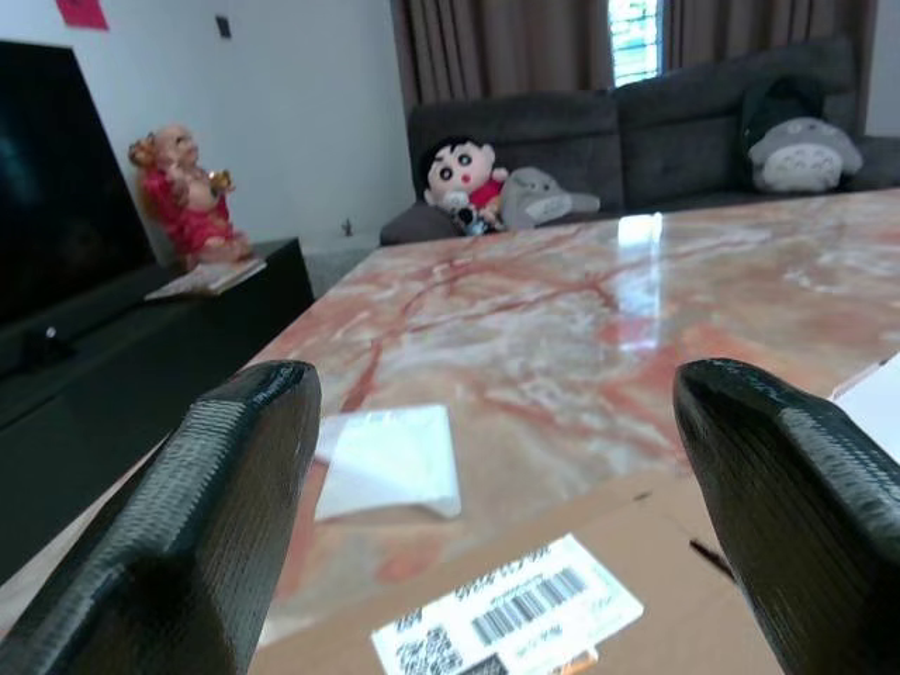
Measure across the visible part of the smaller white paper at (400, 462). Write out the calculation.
Real size ≈ 8.9 cm
Endpoints: (324, 463), (454, 462)
Apparent size = √((454 − 324)² + (463 − 462)²) = 130 px
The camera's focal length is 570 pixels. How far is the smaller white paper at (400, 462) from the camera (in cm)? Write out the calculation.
Depth = focal length × real size ÷ apparent size = 570 × 8.9 ÷ 130 = 39.0 cm
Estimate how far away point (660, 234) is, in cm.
76.8
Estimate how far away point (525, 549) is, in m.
0.273
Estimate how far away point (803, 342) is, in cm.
43.1
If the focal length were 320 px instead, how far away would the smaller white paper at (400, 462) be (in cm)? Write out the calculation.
Depth = focal length × real size ÷ apparent size = 320 × 8.9 ÷ 130 = 21.9 cm
